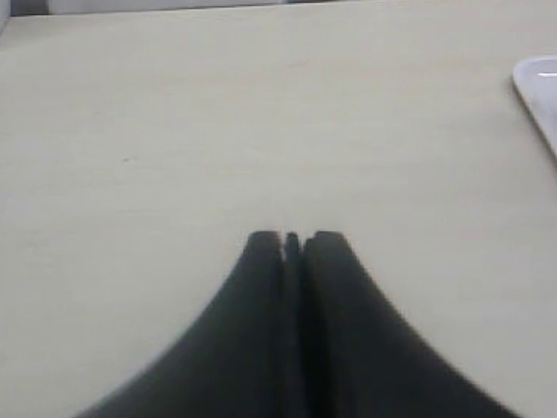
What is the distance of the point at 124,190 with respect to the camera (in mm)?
465

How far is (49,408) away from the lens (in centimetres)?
34.7

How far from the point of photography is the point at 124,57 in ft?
2.01

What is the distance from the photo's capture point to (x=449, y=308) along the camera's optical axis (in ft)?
1.21

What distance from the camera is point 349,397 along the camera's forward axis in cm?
7.4

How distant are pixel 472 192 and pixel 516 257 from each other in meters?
0.06

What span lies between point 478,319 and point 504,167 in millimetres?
127

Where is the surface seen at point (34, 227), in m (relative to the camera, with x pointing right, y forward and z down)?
(-0.140, 0.444, 0.010)

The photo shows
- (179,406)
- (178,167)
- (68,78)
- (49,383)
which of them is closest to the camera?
(179,406)

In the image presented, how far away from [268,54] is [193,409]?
552 millimetres

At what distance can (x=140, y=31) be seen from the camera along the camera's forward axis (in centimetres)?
65.2

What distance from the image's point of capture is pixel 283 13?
2.194 ft

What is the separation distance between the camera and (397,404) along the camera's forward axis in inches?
2.85

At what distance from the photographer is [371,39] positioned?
2.011ft

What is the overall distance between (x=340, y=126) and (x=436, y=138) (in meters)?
0.07

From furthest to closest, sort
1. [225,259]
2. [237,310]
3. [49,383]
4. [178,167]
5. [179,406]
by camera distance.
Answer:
[178,167] → [225,259] → [49,383] → [237,310] → [179,406]

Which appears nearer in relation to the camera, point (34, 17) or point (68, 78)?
point (68, 78)

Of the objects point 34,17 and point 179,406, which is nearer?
point 179,406

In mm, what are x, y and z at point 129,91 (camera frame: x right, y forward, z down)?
(-112, 566, -89)

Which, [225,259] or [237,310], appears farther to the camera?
[225,259]

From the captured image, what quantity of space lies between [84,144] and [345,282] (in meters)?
0.43

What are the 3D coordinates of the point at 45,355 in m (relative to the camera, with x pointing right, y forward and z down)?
(-0.109, 0.370, 0.068)

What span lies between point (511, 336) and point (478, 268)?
0.05m
